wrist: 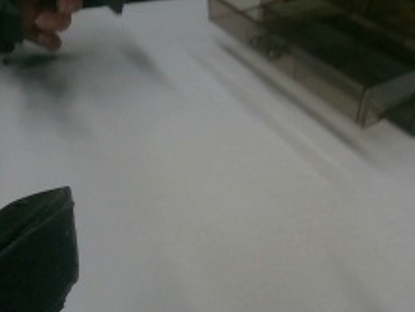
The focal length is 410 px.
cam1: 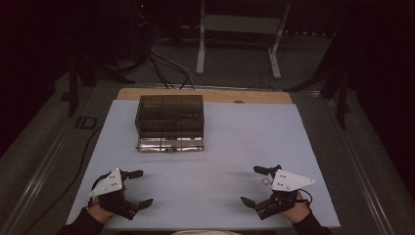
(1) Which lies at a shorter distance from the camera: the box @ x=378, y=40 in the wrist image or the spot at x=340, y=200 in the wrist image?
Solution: spot at x=340, y=200 in the wrist image
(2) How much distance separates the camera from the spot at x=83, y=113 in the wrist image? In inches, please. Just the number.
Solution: 14.1
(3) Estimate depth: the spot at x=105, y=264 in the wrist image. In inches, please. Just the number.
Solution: 9.3
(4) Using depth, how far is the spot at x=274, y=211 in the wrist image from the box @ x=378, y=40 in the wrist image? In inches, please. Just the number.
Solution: 7.0
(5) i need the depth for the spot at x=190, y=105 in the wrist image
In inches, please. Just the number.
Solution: 14.4
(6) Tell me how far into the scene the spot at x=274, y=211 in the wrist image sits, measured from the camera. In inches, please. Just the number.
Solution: 10.5
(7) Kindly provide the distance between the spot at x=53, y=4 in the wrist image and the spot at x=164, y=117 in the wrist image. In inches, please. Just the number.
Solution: 5.8
